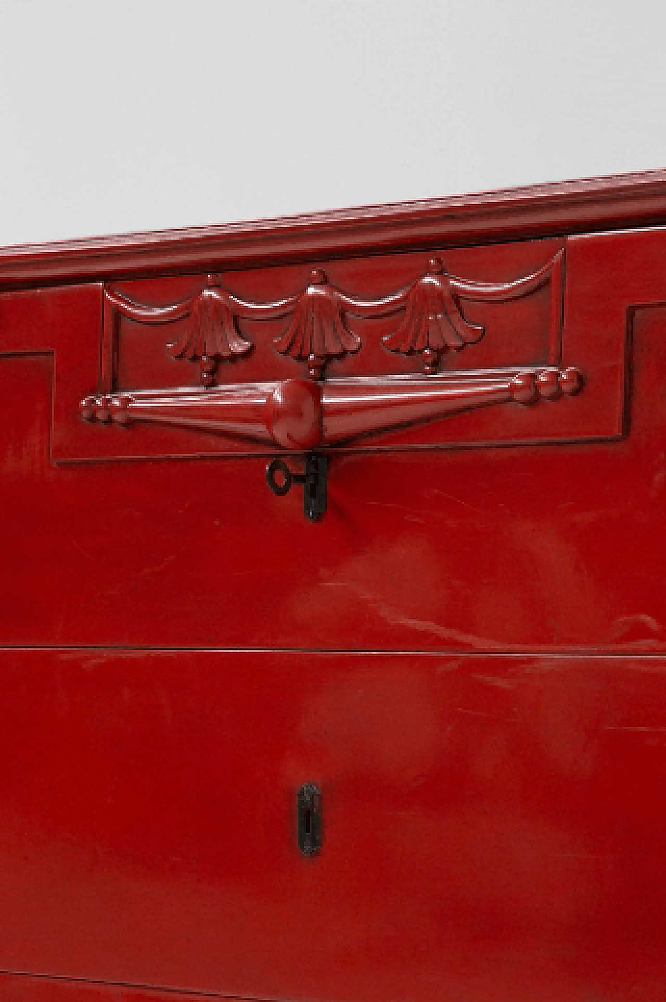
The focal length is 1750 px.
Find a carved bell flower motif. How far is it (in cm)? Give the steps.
Pixel: (433, 320)
Opposite edges: (424, 370), (440, 261)
Size in pixels = √((440 − 424)² + (370 − 261)²) = 110 px
Real size ≈ 6.2 cm
Distance = focal length × real size ÷ size in pixels = 1750 × 6.2 ÷ 110 = 98.6 cm
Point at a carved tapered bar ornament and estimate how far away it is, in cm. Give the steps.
Pixel: (330, 406)
Opposite edges: (85, 418), (578, 390)
Size in pixels = √((578 − 85)² + (418 − 390)²) = 494 px
Real size ≈ 27.8 cm
Distance = focal length × real size ÷ size in pixels = 1750 × 27.8 ÷ 494 = 98.5 cm
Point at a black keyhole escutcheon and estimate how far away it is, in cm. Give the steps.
Pixel: (308, 819)
Opposite edges: (308, 783), (308, 855)
Size in pixels = 855 − 783 = 72 px
Real size ≈ 4.1 cm
Distance = focal length × real size ÷ size in pixels = 1750 × 4.1 ÷ 72 = 99.7 cm
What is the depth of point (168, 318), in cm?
104.2
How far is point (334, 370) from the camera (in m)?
1.007
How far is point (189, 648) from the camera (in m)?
1.032
